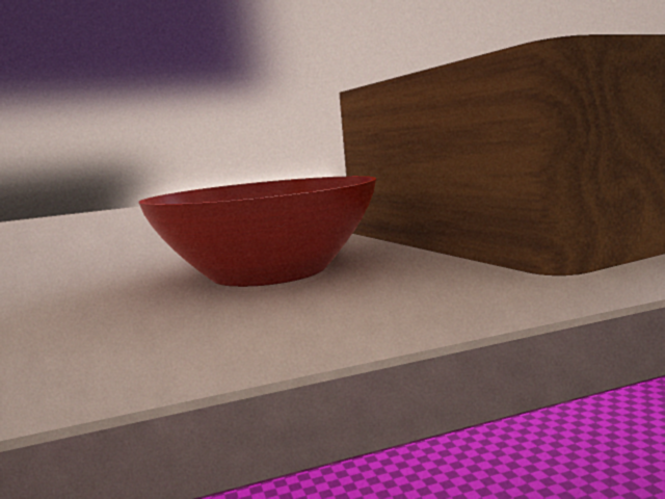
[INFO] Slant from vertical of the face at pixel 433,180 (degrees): 0
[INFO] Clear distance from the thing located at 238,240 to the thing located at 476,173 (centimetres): 2.8
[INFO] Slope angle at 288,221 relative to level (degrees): 63
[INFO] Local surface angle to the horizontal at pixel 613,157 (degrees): 90
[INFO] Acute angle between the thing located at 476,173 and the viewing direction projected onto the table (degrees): 25
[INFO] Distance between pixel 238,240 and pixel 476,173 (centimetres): 12.1
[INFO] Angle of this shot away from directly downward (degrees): 79
